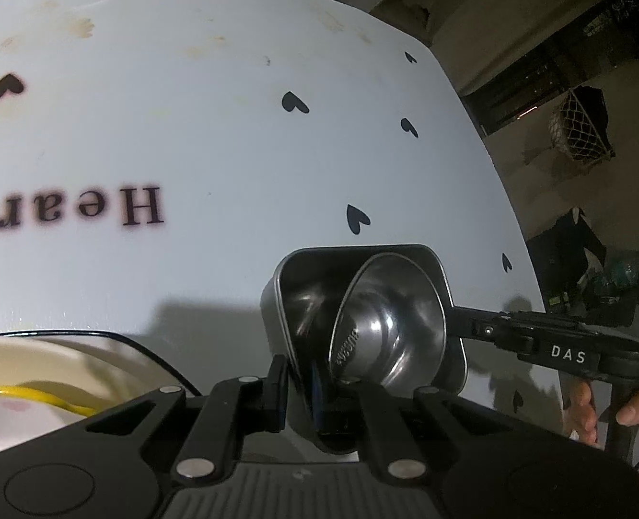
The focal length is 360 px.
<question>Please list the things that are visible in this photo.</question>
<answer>In view are a white table with printed hearts and lettering, a rectangular metal container, a round metal bowl, two black grippers, part of a cream-coloured dish with something yellow in it, a person's fingers, and a netted item in the background.</answer>
<question>What is the depth value of the round steel bowl near (393, 315)? Roughly is fine.</question>
<answer>around 214 mm</answer>
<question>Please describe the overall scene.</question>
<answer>A white tabletop decorated with dark hearts and lettering fills most of the view, with a round metal bowl held by black grippers at a rectangular metal container. Part of a cream-coloured dish appears at the lower left, and a person's fingers are visible by the gripper on the right. The background beyond the table is dim and cluttered.</answer>
<question>Depth estimate for the square steel dish near (302, 295), please. Roughly is fine.</question>
<answer>around 176 mm</answer>
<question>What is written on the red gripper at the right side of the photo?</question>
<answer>The gripper at the right is black rather than red, and it bears the letters "DAS".</answer>
